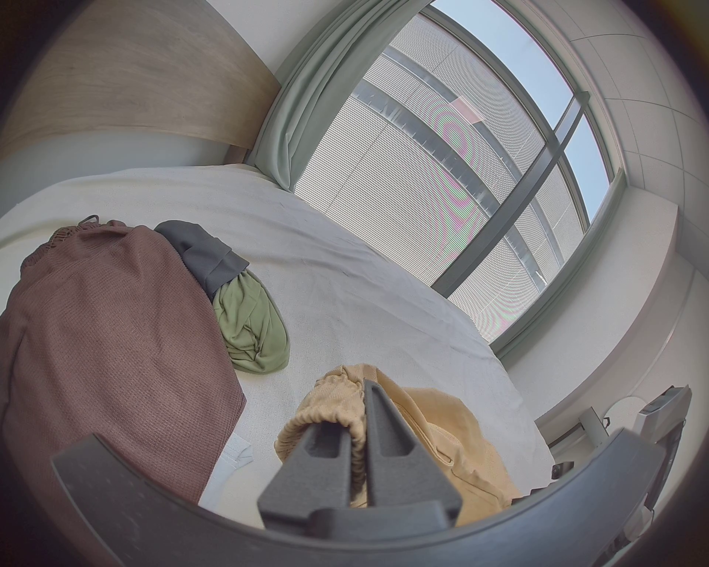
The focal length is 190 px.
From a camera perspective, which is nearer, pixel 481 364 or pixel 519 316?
pixel 481 364

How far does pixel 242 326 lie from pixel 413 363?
1.235 feet

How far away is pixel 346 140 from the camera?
935mm

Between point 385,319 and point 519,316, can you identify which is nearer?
point 385,319

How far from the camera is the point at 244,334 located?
0.669 feet

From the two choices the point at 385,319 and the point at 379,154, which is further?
the point at 379,154

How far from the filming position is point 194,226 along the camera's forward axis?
0.223 m

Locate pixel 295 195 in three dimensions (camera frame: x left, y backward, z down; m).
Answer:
(0.329, -0.985, -0.498)

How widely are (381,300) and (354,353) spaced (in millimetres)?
284

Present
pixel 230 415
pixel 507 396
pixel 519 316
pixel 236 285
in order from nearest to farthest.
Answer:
1. pixel 230 415
2. pixel 236 285
3. pixel 507 396
4. pixel 519 316

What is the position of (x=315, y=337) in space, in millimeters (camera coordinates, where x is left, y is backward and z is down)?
(64, -307, 89)

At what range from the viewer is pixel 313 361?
0.883ft

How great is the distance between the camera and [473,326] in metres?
1.299

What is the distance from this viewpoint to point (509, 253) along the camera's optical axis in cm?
126.8

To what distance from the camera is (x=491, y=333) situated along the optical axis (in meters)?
1.676

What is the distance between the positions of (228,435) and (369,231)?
48.39 inches

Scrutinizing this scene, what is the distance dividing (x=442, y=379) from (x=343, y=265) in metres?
0.440

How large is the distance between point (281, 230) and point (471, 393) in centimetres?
73.9

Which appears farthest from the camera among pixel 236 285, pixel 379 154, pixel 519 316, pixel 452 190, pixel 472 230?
pixel 519 316

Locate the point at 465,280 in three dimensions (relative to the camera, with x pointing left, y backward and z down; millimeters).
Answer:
(-845, -1333, -29)

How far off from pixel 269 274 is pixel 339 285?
195 mm

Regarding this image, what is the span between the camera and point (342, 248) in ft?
2.457

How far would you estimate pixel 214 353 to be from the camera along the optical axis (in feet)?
0.536
